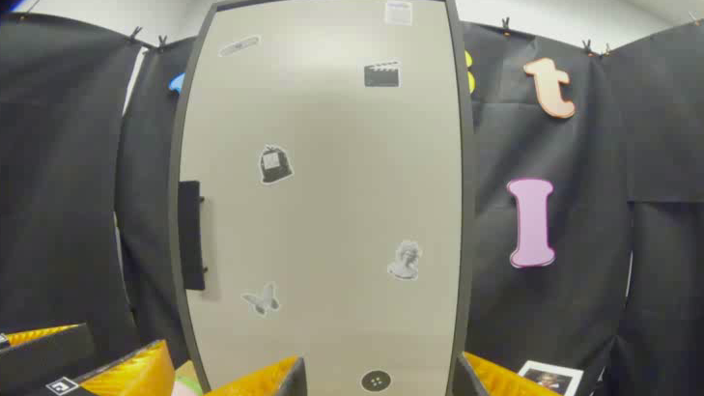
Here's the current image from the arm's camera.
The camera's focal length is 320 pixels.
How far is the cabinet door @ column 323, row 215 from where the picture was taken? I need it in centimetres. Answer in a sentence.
By my estimate, the cabinet door @ column 323, row 215 is 34.8 cm from the camera.
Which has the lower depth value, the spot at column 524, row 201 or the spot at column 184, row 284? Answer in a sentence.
Measured from the camera, the closer of the spot at column 524, row 201 and the spot at column 184, row 284 is the spot at column 184, row 284.
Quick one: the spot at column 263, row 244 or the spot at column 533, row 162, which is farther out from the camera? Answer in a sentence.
For the spot at column 533, row 162 versus the spot at column 263, row 244, the deeper object is the spot at column 533, row 162.
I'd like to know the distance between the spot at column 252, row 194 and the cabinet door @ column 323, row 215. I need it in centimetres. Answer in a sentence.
The straight-line distance between the spot at column 252, row 194 and the cabinet door @ column 323, row 215 is 8.7 cm.
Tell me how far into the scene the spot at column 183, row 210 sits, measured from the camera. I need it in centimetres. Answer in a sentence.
Measured from the camera, the spot at column 183, row 210 is 34.6 cm away.
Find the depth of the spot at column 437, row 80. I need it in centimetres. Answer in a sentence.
From the lens, the spot at column 437, row 80 is about 36.5 cm away.
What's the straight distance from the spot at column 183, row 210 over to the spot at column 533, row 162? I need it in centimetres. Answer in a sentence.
The straight-line distance between the spot at column 183, row 210 and the spot at column 533, row 162 is 96.1 cm.
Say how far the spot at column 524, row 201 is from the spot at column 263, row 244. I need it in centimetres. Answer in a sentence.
In the real scene, the spot at column 524, row 201 and the spot at column 263, row 244 are separated by 82.7 cm, point to point.
